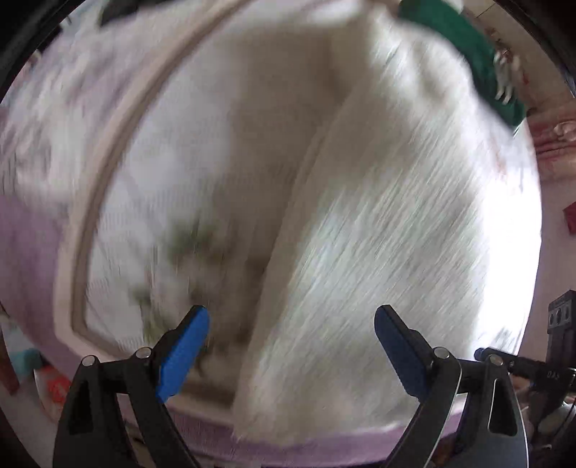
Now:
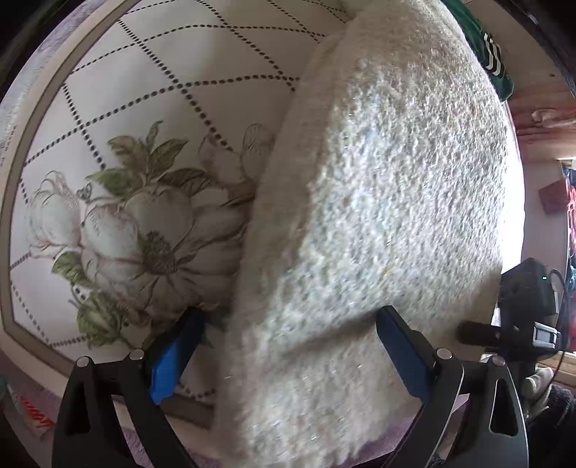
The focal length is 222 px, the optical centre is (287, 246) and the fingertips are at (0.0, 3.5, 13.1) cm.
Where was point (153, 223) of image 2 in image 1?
[200, 271]
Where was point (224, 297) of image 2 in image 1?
[249, 322]
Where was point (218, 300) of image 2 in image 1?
[245, 323]
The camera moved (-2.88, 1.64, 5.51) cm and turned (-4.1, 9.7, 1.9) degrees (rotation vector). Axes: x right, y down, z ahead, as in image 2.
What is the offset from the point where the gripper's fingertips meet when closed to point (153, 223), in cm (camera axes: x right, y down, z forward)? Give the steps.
Match in image 1: (200, 271)
Lens distortion: too large to triangulate
Depth ≈ 11.4 cm
Right of the camera ≈ -8.0 cm
Down from the camera ≈ -1.4 cm
From the fingertips = (right, down, depth) - fingertips = (-8.0, -1.4, 11.4) - (0.0, 3.5, 13.1) = (-8.0, -4.9, -1.7) cm
If I closed now, would that point be between the fingertips? no
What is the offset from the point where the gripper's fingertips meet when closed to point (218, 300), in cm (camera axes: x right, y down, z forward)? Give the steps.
Match in image 1: (245, 323)
Lens distortion: too large to triangulate
Depth ≈ 12.7 cm
Right of the camera ≈ -4.2 cm
Down from the camera ≈ 3.2 cm
From the fingertips = (right, down, depth) - fingertips = (-4.2, 3.2, 12.7) - (0.0, 3.5, 13.1) = (-4.2, -0.3, -0.4) cm
If I closed now, would that point be between the fingertips? maybe
